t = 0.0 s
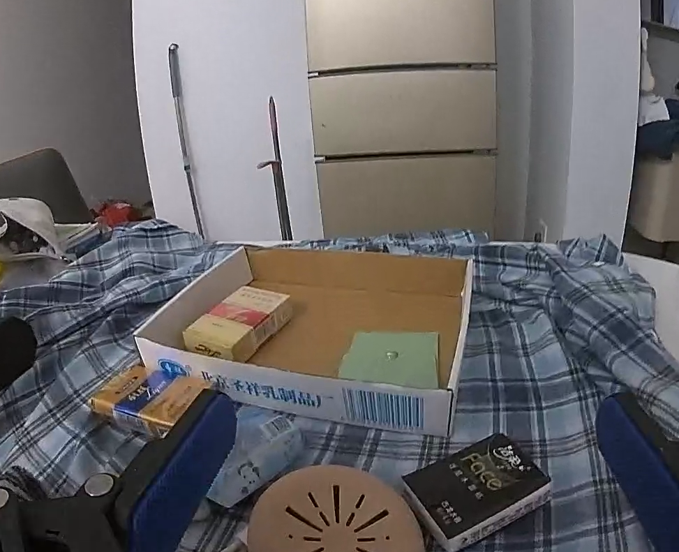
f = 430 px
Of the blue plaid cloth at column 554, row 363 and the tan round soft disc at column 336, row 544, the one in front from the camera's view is the tan round soft disc.
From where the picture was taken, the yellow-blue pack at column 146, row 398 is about 26.8 cm away.
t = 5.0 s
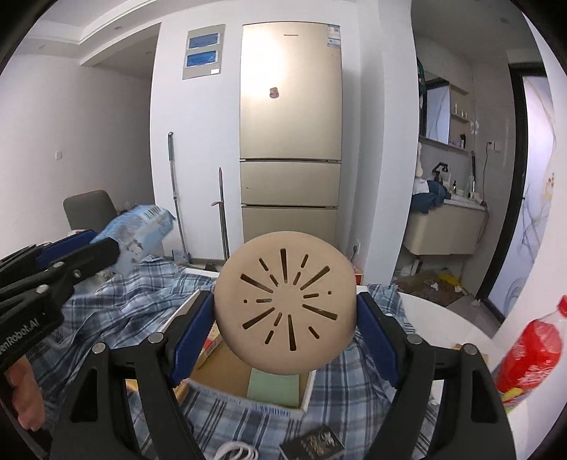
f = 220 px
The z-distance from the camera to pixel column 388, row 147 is 105.4 cm.
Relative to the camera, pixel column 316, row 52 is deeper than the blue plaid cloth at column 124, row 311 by 46.9 cm.
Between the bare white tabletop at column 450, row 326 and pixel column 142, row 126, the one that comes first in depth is the bare white tabletop at column 450, row 326.
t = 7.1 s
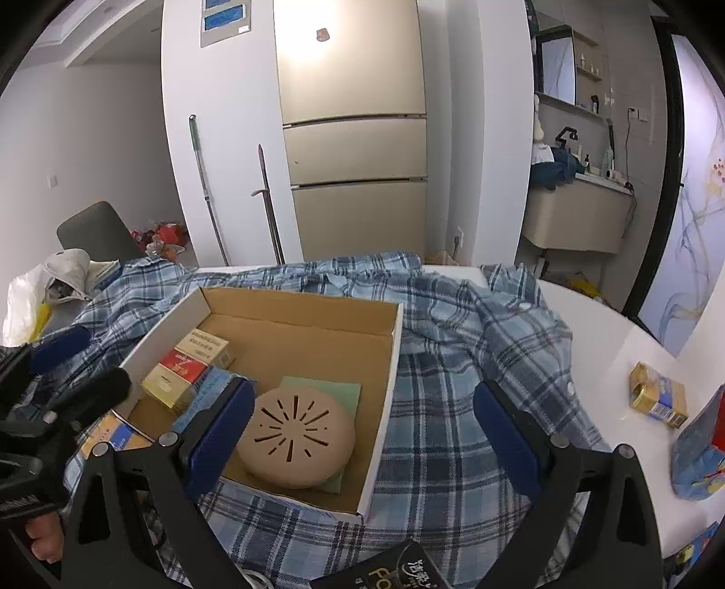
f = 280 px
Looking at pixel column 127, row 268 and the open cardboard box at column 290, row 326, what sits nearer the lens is the open cardboard box at column 290, row 326.
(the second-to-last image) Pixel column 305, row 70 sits 84.8 cm from the camera.
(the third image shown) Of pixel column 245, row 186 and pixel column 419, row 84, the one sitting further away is pixel column 245, row 186.
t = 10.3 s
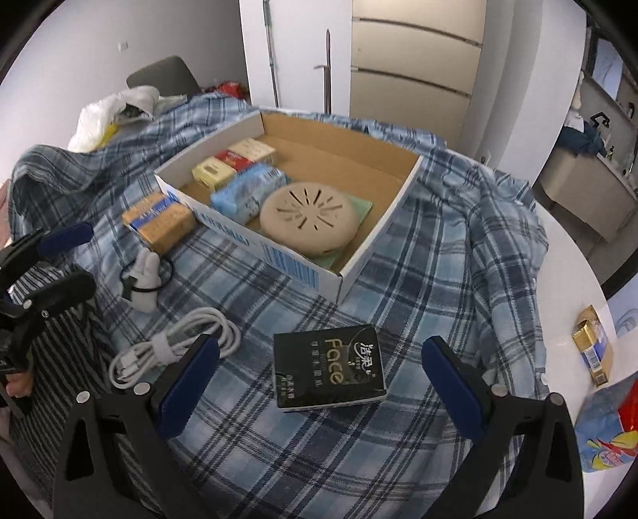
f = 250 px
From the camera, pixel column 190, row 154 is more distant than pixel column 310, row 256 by 6.4 cm.
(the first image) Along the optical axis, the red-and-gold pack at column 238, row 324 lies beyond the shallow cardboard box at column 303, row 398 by 7.7 cm.
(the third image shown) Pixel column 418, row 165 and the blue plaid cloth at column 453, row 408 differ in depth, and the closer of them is the blue plaid cloth at column 453, row 408.
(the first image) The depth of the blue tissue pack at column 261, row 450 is 21.5 cm.
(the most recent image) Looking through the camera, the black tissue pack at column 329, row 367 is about 13.1 cm away.
